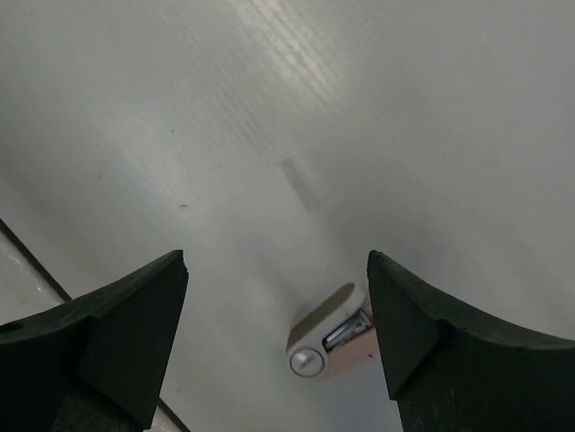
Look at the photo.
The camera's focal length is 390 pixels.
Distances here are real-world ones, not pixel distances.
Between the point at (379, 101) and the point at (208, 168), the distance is 0.110 metres.
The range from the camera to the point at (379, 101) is 0.220 metres.
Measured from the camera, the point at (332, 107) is 0.223 metres away.
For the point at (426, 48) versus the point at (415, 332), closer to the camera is the point at (415, 332).
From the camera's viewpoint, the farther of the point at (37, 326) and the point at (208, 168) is the point at (208, 168).
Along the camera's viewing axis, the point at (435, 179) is 0.226 metres out.
